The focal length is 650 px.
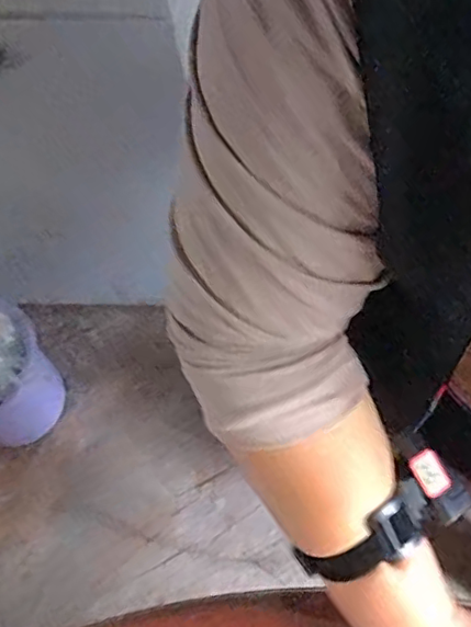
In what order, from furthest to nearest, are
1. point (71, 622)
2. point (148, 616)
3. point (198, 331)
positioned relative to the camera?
point (71, 622) → point (148, 616) → point (198, 331)

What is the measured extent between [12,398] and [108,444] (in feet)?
0.802

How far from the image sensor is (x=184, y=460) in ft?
4.199

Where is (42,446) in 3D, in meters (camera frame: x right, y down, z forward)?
(-0.378, 0.268, 1.318)

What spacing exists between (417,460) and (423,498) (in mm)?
24

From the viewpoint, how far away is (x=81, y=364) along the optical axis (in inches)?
53.46

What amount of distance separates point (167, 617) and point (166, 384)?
0.862 metres

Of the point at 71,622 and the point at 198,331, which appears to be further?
the point at 71,622

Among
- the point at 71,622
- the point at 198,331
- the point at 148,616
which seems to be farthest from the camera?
the point at 71,622

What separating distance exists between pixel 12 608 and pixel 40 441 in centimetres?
30.9

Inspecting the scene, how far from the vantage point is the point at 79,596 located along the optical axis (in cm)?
122.7

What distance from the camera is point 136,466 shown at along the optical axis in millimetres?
1277

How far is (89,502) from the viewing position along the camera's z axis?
4.163ft

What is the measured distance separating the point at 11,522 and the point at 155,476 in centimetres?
28.8

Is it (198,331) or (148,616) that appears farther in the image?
(148,616)

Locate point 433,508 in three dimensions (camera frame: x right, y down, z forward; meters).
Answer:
(0.129, 0.127, 0.404)

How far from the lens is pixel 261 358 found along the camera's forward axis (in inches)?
13.33

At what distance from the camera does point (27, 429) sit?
126.5 cm

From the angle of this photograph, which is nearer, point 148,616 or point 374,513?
point 374,513

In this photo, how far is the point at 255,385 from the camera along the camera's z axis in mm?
345

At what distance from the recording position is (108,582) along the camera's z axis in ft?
4.040

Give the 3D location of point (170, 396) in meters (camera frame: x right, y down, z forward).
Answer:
(-0.127, 0.171, 1.324)

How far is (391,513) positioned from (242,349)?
138 millimetres
